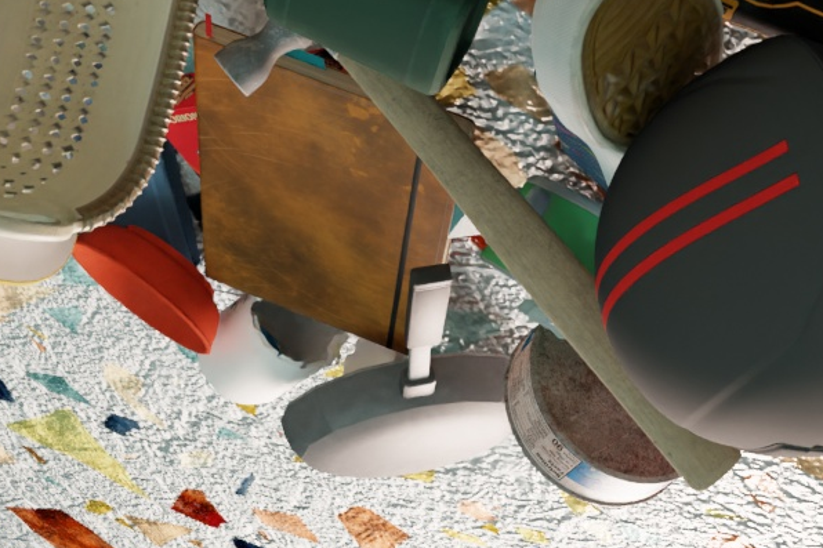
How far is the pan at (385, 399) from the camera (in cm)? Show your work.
Opposite edges: (282, 415), (507, 415)
True span parallel to the image plane ≈ 14.4 cm
Apparent span = 507 - 282 = 225 px
Focal length ≈ 1270 px
Depth = focal length · true span / apparent span = 1270 · 14.4 / 225 = 81.3 cm
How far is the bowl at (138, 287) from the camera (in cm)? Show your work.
Opposite edges: (79, 234), (214, 339)
True span parallel to the image plane ≈ 11.8 cm
Apparent span = √((214 - 79)² + (339 - 234)²) = 171 px
Depth = focal length · true span / apparent span = 1270 · 11.8 / 171 = 87.6 cm
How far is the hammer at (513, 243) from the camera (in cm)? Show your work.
Opposite edges: (367, 67), (712, 484)
True span parallel to the image plane ≈ 27.3 cm
Apparent span = √((712 - 367)² + (484 - 67)²) = 541 px
Depth = focal length · true span / apparent span = 1270 · 27.3 / 541 = 64.1 cm
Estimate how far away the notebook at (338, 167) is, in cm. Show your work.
Opposite edges: (205, 19), (402, 348)
True span parallel to the image plane ≈ 23.1 cm
Apparent span = √((402 - 205)² + (348 - 19)²) = 383 px
Depth = focal length · true span / apparent span = 1270 · 23.1 / 383 = 76.6 cm
